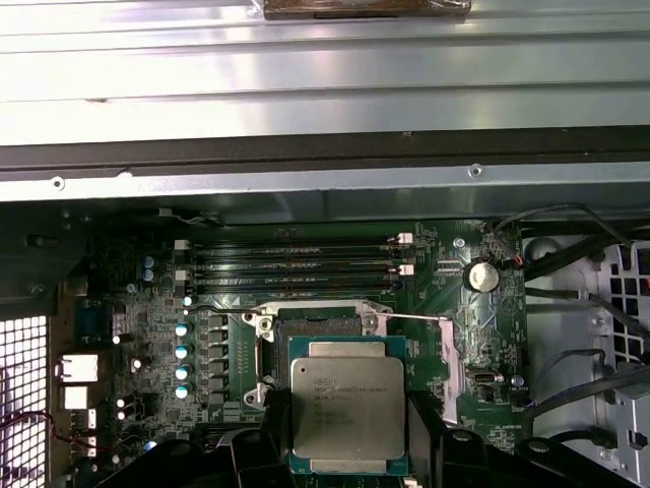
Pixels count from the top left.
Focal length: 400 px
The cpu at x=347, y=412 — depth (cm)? 15.0
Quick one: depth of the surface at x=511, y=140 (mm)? 130
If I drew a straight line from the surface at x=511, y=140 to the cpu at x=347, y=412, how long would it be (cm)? 11.1
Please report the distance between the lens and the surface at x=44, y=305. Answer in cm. 24.2
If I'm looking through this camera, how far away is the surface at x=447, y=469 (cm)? 9.4
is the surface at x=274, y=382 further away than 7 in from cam yep
